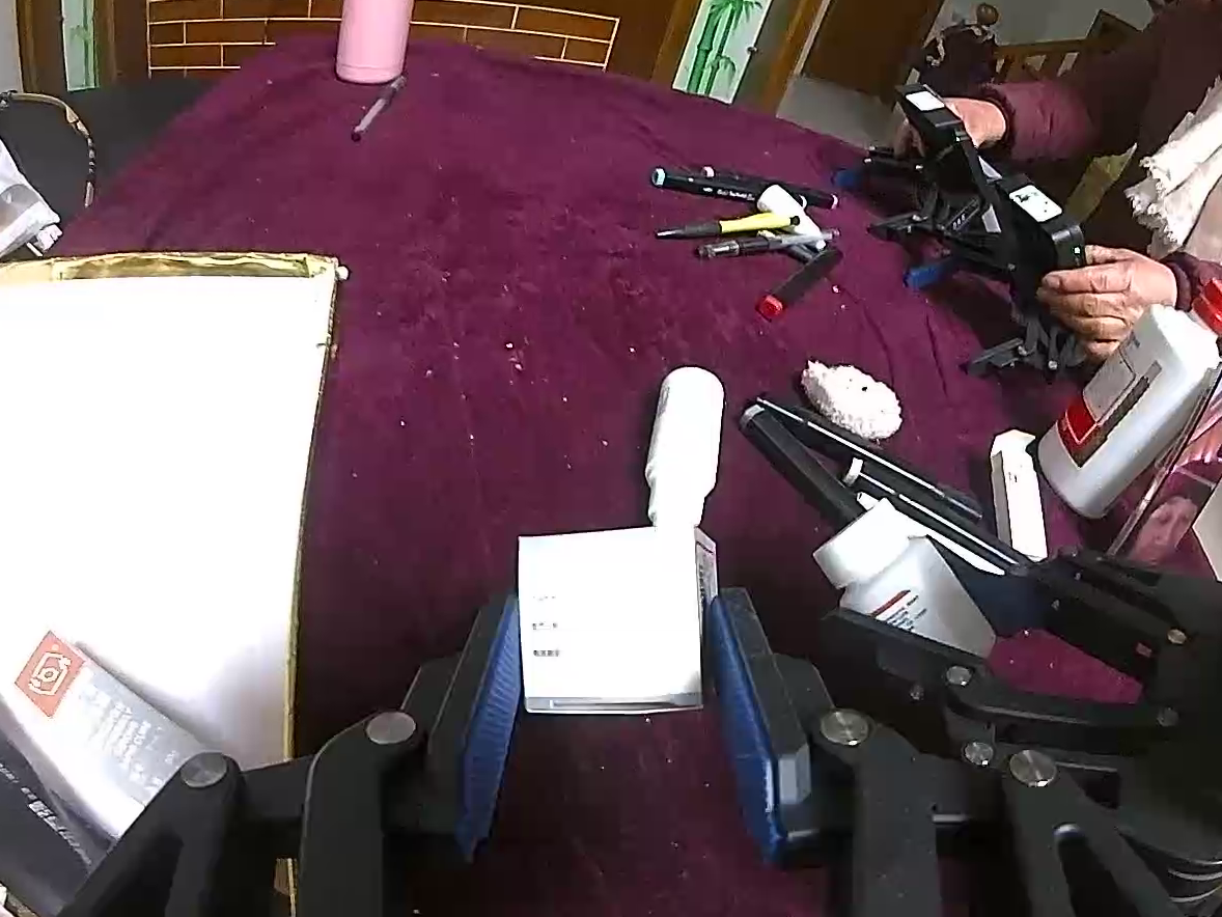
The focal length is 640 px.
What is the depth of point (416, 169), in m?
0.413
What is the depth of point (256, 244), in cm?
31.8
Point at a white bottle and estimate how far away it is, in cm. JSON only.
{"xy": [681, 469], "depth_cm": 26.3}
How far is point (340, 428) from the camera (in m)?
0.255
